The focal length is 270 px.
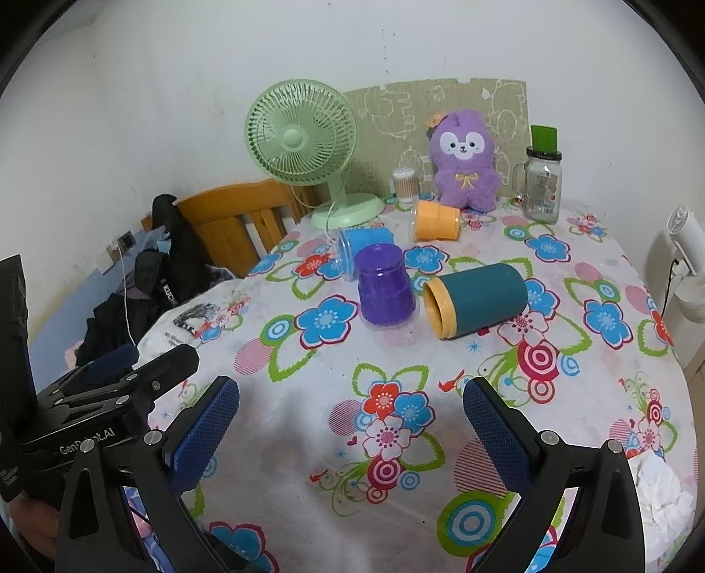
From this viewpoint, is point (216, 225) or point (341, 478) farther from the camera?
point (216, 225)

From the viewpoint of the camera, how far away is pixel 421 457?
19.0cm

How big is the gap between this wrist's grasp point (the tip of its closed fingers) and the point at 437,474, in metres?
0.129

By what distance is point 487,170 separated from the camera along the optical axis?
1.442ft

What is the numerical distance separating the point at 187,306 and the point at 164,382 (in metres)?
0.644

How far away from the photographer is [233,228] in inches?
33.75

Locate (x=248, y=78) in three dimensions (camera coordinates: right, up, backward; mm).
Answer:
(-275, 601, -507)

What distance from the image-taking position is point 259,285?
45.8cm

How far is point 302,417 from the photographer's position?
246 mm

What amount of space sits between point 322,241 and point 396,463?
0.432 m

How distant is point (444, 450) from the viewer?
18.9 cm

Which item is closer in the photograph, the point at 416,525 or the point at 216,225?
the point at 416,525

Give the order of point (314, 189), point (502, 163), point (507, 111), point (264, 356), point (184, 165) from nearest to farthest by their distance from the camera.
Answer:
point (264, 356) < point (507, 111) < point (502, 163) < point (314, 189) < point (184, 165)

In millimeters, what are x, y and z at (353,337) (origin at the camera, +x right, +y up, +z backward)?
(3, -42, -314)

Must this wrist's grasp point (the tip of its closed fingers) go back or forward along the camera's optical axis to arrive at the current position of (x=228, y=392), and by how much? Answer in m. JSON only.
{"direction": "back", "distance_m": 0.030}

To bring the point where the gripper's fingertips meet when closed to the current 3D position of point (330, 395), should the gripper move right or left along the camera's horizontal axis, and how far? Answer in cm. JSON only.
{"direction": "left", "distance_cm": 2.2}

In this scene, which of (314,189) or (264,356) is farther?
(314,189)

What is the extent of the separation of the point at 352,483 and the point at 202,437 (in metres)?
0.160

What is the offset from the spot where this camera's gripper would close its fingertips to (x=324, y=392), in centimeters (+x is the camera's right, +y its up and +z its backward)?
(-2.7, -5.6, -13.5)

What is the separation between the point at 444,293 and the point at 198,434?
23.4cm

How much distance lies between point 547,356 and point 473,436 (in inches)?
4.67

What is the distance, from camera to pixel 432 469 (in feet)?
0.589

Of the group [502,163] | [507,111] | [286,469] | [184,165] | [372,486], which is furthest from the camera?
[184,165]

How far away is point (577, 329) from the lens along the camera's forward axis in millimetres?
230

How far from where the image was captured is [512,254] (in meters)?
0.361

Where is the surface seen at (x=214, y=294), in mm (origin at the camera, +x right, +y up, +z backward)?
(-381, 20, -693)

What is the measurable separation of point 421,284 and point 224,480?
332 mm
